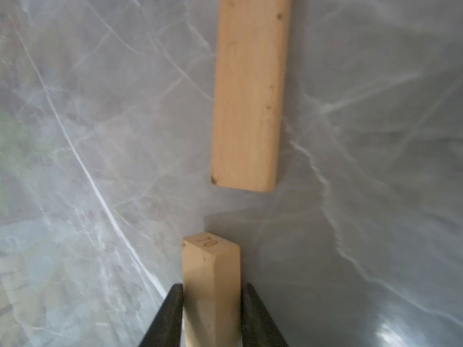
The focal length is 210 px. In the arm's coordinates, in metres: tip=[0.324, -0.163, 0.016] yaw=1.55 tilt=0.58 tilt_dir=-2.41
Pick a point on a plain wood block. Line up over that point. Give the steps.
Plain wood block: at (209, 263)
Spot straight below the gripper: (211, 297)
Gap right in the picture ~ 0.005 m
Gap up in the picture ~ 0.020 m
Picture right, in the arm's axes = (cos(yaw), sin(yaw)) = (cos(1.55), sin(1.55)) = (0.021, 1.000)
Picture up, in the arm's axes = (-sin(yaw), cos(yaw)) = (-1.000, 0.021)
Move = gap right * picture right + gap up * picture up = 0.005 * (0.021, 1.000) + 0.020 * (-1.000, 0.021) = (-0.020, 0.005) m
Target = tip + move = (0.324, -0.163) + (-0.020, 0.005) = (0.304, -0.158) m
Length of the move = sqrt((-0.020)**2 + 0.005**2) = 0.021 m
Lined up already (within 0.02 m)? 0.021 >= 0.02, so no
